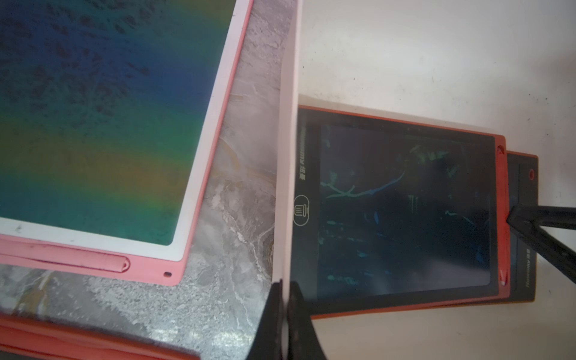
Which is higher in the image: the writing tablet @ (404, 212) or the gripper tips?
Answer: the writing tablet @ (404, 212)
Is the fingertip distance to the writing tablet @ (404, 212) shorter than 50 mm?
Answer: nope
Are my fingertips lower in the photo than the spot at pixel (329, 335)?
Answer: nope
